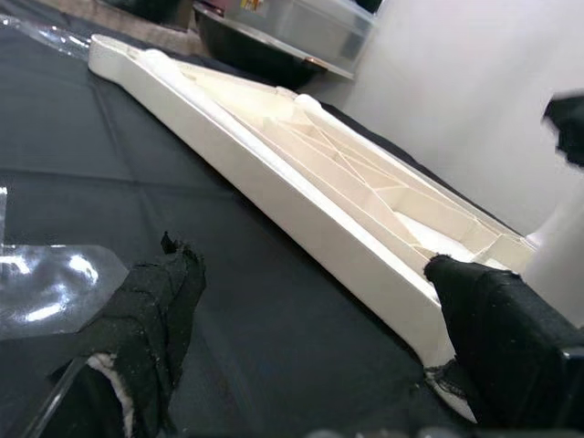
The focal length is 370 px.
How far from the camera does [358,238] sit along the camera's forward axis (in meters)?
0.227

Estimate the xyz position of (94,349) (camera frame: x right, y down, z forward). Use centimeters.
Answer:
(-3.3, 2.1, 5.9)

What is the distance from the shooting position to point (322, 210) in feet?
0.790

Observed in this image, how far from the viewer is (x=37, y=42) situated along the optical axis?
38.6 cm

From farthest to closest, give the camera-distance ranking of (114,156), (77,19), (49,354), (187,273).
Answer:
1. (77,19)
2. (114,156)
3. (49,354)
4. (187,273)

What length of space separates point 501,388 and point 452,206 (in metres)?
0.334

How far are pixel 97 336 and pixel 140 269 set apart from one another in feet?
0.068

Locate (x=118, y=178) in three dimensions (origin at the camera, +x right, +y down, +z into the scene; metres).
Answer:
(-0.114, -0.026, 0.236)

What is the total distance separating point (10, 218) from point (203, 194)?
118mm

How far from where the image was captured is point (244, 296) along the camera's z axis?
191mm

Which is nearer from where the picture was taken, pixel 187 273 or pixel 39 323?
pixel 187 273

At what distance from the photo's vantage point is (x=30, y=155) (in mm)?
214

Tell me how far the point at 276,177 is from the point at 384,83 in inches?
27.26

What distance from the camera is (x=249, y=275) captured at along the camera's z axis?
20.8 centimetres

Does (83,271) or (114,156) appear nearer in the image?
(83,271)

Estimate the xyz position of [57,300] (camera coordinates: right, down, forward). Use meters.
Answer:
(-0.091, 0.031, 0.141)

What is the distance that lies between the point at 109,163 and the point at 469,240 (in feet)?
1.071

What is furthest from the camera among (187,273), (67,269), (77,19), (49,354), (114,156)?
(77,19)

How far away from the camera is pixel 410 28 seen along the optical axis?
0.818 m

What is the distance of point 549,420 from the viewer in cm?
6.2

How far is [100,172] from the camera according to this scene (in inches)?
9.18

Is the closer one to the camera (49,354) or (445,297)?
(445,297)

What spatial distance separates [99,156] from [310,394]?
7.97 inches
